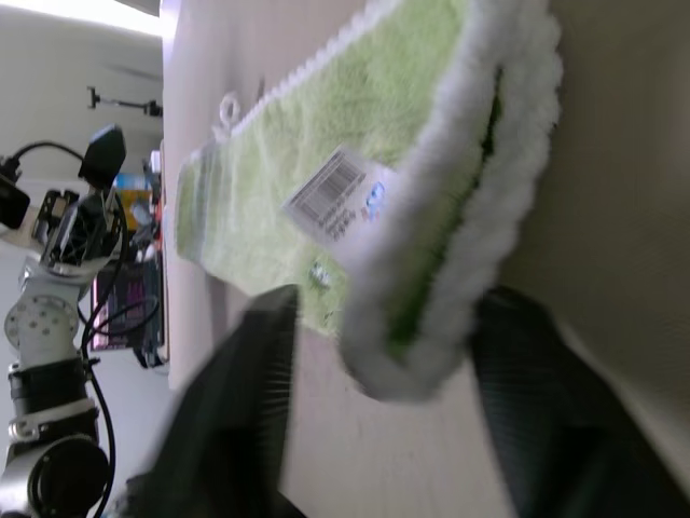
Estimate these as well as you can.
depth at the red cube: Can't see any red cube.
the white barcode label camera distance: 14 cm.
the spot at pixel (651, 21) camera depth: 7 cm.
